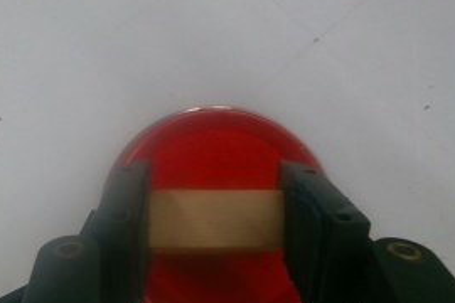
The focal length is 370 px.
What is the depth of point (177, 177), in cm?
12.5
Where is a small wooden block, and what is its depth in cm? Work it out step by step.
Location: (216, 219)
Edge pixels: (150, 223), (282, 223)
Size in pixels = 282 - 150 = 132 px
Actual size: about 3.1 cm
Depth = focal length * actual size / size in pixels = 370 * 3.1 / 132 = 8.7 cm
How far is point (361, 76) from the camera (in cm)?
15.1
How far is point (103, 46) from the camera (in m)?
0.151
